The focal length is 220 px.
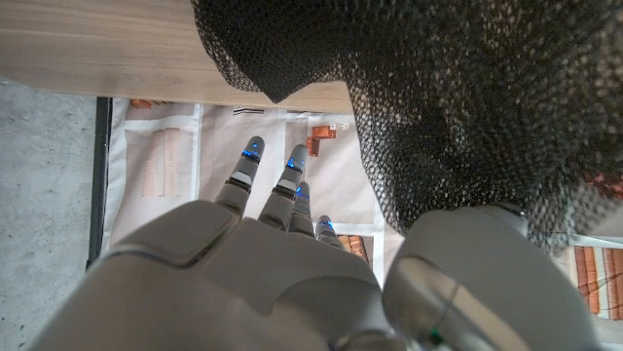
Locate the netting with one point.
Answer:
(458, 97)

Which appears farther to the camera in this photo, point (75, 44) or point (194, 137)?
point (194, 137)

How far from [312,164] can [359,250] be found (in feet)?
0.558

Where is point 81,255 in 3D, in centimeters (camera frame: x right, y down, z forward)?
(-56.9, 16.3, 52.6)

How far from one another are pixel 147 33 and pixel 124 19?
0.069 feet

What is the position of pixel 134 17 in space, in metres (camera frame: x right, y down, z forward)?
(-0.188, -0.159, 0.224)

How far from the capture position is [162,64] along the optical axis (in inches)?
12.02

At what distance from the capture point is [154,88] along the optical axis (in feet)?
1.231

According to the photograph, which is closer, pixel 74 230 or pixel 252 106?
pixel 252 106

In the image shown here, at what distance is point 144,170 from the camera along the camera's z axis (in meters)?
0.445

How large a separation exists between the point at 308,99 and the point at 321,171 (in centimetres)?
12.0

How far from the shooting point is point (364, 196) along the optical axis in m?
0.400

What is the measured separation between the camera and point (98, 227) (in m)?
0.452

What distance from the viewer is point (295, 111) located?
1.393 ft

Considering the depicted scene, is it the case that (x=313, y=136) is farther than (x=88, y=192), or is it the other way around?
(x=88, y=192)

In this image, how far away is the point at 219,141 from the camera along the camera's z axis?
1.427 feet

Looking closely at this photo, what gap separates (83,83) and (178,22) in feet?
1.014

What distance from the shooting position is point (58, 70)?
0.346 meters
